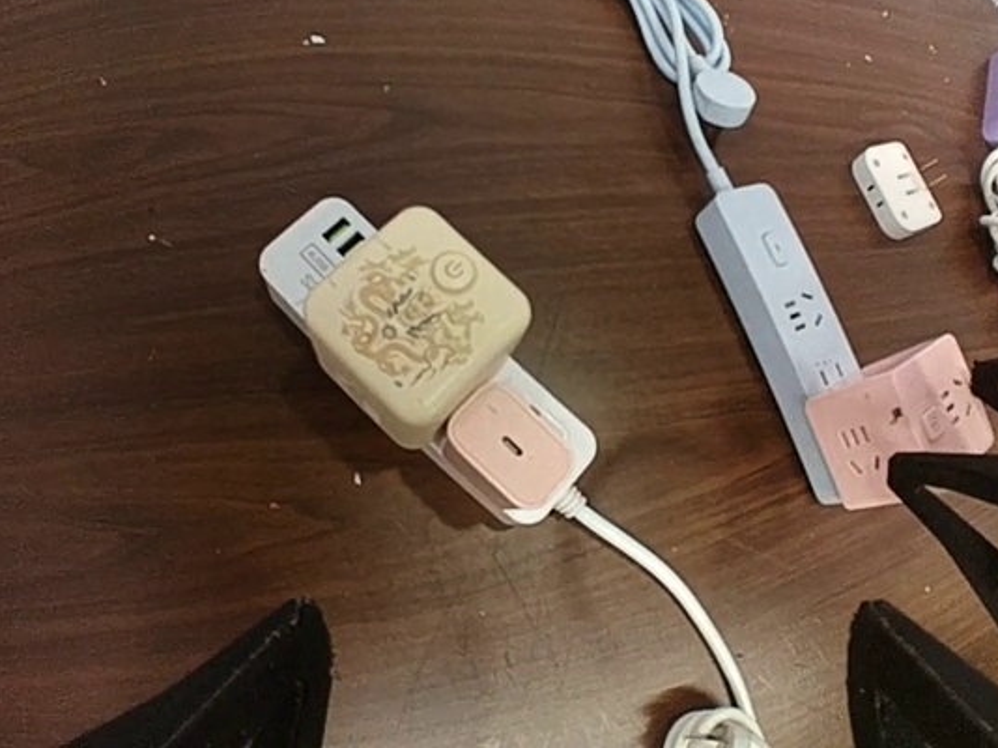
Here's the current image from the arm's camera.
Out of the white power strip at column 746, row 232 and the plug at column 892, row 186, which is closer to the end effector? Reply in plain English.

The white power strip, it's closer.

